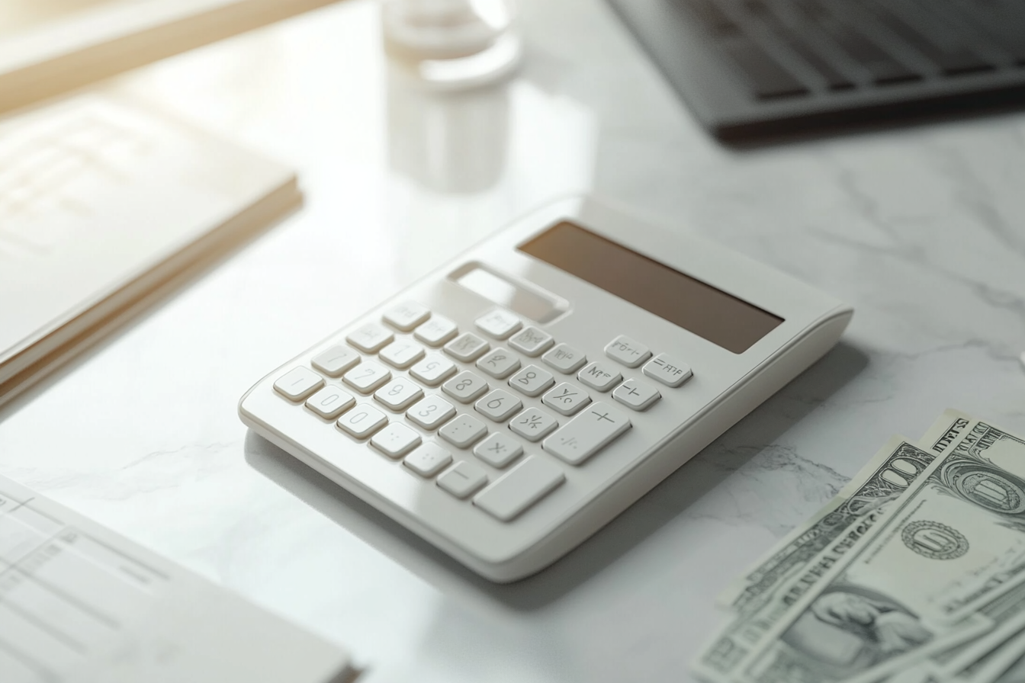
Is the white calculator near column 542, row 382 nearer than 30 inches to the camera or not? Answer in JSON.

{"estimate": true}

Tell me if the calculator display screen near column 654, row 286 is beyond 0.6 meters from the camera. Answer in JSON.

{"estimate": false}

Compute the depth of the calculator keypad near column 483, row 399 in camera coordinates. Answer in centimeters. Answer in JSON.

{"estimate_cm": 36.2}

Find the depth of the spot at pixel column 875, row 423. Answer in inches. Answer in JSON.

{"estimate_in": 14.9}

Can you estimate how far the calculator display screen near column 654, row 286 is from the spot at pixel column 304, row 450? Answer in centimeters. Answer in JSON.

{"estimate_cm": 10.3}

